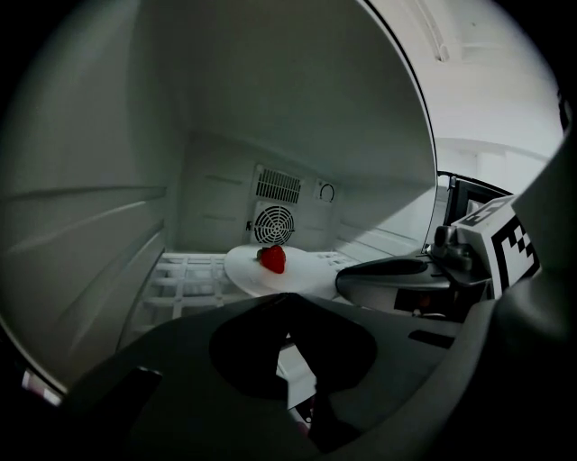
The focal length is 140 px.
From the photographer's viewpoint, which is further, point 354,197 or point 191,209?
point 354,197

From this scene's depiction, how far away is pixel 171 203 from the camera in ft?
0.485

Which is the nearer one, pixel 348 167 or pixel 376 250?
pixel 348 167

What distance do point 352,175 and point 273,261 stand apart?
22.1cm

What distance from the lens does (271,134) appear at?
155 mm

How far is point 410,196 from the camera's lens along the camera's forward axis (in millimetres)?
193

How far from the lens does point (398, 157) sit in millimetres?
132

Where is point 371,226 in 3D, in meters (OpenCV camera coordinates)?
(0.173, -0.005, 0.257)

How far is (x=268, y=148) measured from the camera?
0.638 ft

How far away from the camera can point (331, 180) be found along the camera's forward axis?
291mm

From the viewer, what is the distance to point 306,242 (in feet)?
1.009

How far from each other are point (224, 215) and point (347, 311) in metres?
0.199

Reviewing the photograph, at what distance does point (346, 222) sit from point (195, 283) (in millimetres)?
309

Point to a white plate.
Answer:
(241, 269)

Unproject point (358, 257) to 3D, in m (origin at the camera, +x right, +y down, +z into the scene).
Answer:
(0.155, 0.063, 0.278)

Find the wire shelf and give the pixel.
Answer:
(185, 279)

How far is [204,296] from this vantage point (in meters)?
0.108

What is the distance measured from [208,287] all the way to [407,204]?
324mm

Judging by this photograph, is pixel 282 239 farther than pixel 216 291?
Yes
